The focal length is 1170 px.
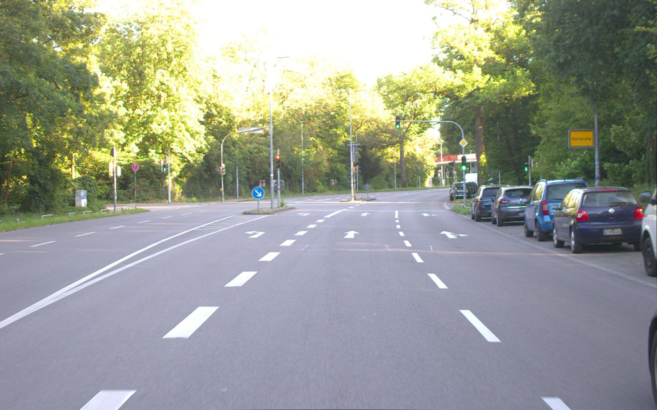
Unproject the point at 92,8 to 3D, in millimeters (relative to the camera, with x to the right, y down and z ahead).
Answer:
(-10862, -8869, 54409)

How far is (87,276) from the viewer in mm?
19118

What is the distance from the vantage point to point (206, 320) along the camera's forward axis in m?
13.2

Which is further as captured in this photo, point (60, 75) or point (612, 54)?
point (60, 75)

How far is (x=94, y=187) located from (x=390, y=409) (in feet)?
213

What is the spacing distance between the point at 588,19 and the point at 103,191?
38734 millimetres

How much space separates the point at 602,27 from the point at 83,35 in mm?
25695

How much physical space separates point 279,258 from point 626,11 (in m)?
21.1

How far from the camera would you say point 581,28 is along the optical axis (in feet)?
137

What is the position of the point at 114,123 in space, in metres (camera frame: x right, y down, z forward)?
(-11.44, -4.17, 63.40)

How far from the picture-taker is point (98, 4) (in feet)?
180

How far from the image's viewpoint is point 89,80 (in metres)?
51.4

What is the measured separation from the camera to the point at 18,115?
46.3 m

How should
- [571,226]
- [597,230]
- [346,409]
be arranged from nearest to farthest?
1. [346,409]
2. [597,230]
3. [571,226]

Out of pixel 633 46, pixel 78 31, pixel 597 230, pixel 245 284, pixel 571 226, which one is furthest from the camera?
pixel 78 31

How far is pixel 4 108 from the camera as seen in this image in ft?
174

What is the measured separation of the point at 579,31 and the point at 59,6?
873 inches

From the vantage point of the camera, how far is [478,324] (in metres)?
13.1

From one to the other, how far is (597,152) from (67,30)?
85.0 ft

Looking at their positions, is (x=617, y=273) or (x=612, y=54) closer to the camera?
(x=617, y=273)

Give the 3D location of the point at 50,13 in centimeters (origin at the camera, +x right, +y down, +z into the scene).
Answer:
(-1137, -769, 4842)

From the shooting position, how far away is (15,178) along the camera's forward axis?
2399 inches

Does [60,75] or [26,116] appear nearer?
[26,116]
